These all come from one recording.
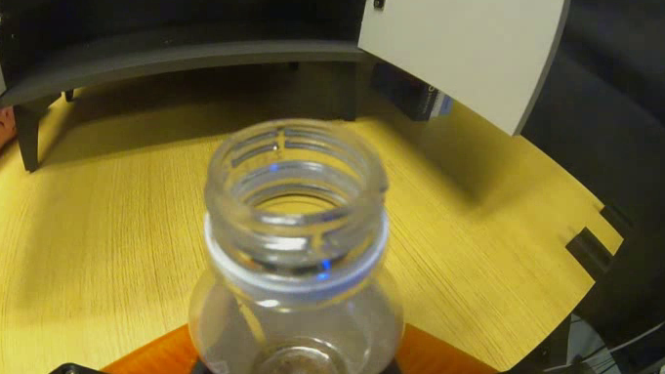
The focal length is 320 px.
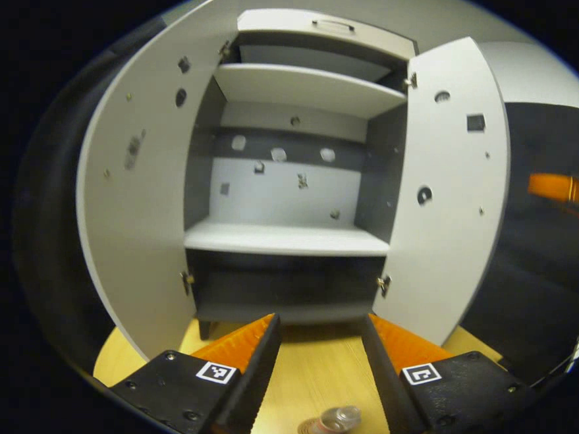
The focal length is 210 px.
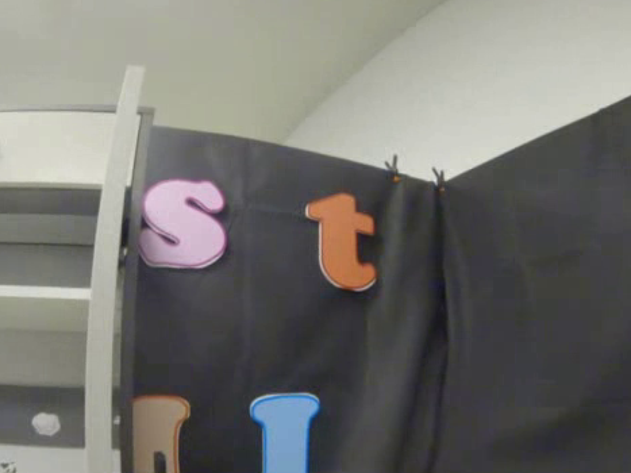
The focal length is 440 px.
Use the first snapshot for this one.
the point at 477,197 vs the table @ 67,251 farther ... The point at 477,197
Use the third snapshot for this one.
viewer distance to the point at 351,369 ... 86.2 cm
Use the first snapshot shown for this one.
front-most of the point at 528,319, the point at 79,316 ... The point at 79,316
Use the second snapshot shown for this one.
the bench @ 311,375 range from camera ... 32.8 cm
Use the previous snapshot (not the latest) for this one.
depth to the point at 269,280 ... 55.6 cm
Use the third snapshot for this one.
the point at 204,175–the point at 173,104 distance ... 142.8 cm
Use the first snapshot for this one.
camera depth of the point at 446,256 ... 26.4 cm
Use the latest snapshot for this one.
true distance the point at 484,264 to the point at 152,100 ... 186.0 cm
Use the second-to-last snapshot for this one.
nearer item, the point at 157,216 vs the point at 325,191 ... The point at 157,216
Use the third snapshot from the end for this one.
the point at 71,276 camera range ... 17.6 cm
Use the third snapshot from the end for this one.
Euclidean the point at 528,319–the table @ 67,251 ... 41.2 cm
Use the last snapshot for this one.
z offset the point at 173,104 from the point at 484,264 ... 115.6 cm
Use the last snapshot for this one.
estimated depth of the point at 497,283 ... 91.0 cm
